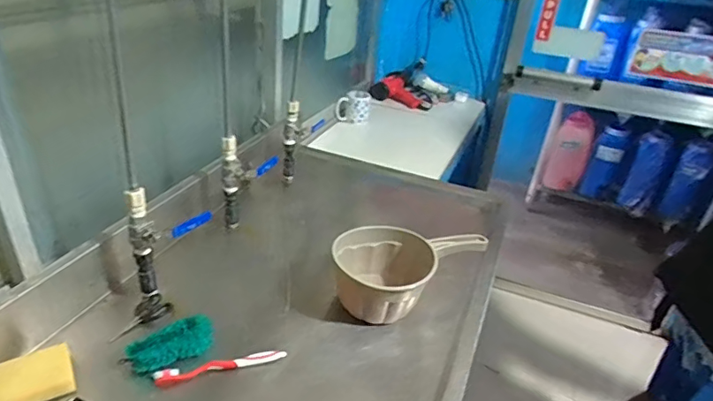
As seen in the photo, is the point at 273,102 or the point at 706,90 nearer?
the point at 273,102

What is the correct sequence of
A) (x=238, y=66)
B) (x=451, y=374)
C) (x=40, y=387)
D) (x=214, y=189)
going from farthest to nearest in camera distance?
1. (x=238, y=66)
2. (x=214, y=189)
3. (x=451, y=374)
4. (x=40, y=387)

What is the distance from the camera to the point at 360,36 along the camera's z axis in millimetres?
1902

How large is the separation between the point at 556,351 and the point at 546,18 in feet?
4.132

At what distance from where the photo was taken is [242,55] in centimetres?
118.5

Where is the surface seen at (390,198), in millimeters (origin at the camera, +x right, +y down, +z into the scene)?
(90, -5, 1310)

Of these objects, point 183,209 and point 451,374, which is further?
point 183,209

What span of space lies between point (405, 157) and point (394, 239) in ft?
2.748

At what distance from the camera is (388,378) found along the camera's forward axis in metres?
0.765

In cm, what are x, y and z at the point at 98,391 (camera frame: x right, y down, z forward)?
(-35.3, 26.1, 64.7)

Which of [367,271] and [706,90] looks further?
[706,90]

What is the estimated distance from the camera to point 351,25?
1602 millimetres

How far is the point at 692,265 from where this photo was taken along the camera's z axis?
85.5cm

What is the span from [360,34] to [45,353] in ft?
5.134

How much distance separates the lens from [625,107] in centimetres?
183.1

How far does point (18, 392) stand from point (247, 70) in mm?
833

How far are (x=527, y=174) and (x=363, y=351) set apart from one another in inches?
89.22

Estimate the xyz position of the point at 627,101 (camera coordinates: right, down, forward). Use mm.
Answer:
(928, -339, 1738)

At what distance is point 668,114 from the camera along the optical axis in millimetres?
1818

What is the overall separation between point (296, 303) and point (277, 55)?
632 mm

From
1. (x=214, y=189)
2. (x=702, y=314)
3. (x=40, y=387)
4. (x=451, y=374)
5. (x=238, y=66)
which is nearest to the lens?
(x=40, y=387)

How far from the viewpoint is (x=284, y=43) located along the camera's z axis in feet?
4.085

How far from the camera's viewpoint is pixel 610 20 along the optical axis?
243.9 centimetres
